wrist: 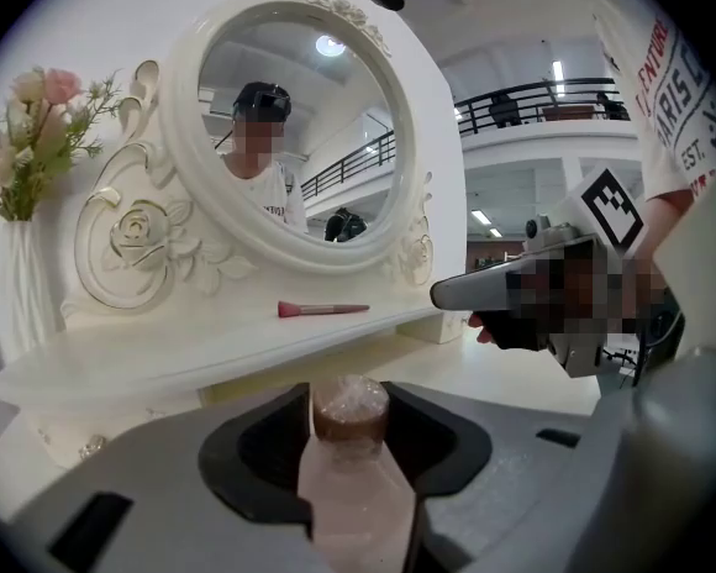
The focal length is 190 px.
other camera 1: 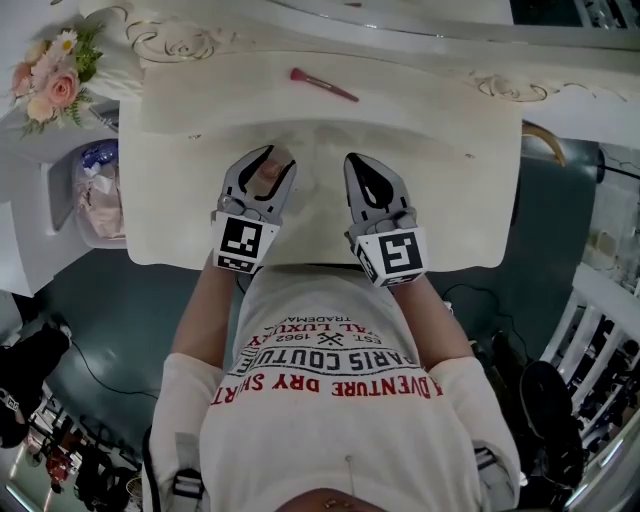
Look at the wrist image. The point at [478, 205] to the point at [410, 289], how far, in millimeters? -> roughly 5469 millimetres
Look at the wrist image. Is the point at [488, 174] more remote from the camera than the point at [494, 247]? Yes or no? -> no
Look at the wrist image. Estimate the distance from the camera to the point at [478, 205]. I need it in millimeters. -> 4391 millimetres.
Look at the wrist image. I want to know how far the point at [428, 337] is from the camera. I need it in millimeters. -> Looks like 381 millimetres.
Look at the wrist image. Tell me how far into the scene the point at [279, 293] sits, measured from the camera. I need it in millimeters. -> 244 millimetres, roughly.
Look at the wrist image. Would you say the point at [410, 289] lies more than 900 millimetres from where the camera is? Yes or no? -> no
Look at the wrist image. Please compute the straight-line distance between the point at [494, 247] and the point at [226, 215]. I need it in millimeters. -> It comes to 7104 millimetres.
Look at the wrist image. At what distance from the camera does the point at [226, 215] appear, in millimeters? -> Roughly 176 millimetres.
